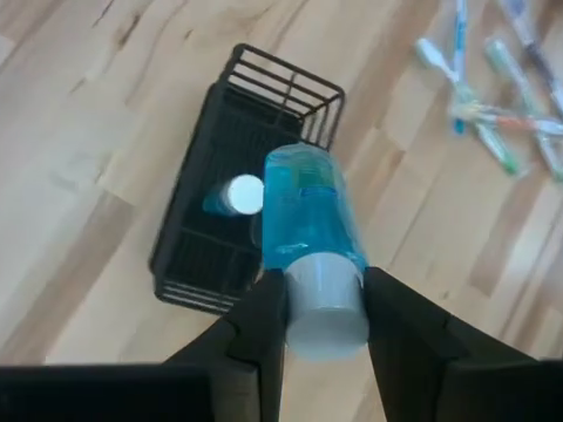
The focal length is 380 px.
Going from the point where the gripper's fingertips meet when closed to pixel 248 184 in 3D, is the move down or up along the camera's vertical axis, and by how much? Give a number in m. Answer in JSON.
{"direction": "up", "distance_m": 0.037}

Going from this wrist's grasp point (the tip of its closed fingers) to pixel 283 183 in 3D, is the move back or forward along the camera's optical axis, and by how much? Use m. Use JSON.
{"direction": "forward", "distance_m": 0.031}

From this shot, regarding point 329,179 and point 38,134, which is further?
point 38,134

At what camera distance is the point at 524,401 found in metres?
0.041

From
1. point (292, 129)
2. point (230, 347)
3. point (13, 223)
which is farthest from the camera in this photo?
point (292, 129)

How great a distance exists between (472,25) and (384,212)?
0.223 m

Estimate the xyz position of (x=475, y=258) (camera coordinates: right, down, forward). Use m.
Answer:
(0.208, 0.051, 0.399)

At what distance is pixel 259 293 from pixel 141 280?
23.7 centimetres

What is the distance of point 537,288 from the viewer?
42.8cm

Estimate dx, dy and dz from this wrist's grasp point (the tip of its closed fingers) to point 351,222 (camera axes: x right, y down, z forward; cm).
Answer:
(1.0, -1.6, 1.7)

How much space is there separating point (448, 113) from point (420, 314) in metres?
0.363

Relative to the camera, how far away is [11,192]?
270 millimetres

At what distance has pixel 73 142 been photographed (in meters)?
0.281

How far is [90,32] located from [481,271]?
42.4 centimetres

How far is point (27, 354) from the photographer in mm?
274

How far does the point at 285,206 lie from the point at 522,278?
40.7cm

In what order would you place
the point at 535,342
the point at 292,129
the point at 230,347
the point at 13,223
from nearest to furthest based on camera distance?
1. the point at 230,347
2. the point at 13,223
3. the point at 292,129
4. the point at 535,342

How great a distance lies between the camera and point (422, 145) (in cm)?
37.6

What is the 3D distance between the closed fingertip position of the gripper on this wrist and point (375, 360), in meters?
0.027

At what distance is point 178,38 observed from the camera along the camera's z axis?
0.994 feet

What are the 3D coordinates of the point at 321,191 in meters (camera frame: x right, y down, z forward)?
(0.014, -0.007, 0.133)

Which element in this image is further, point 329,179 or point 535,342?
point 535,342

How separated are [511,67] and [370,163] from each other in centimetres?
20.1

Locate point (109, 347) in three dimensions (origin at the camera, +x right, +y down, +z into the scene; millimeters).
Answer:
(-131, 104, 291)

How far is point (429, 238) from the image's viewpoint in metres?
0.380

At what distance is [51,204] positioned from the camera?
277 millimetres

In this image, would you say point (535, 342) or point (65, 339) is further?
point (535, 342)
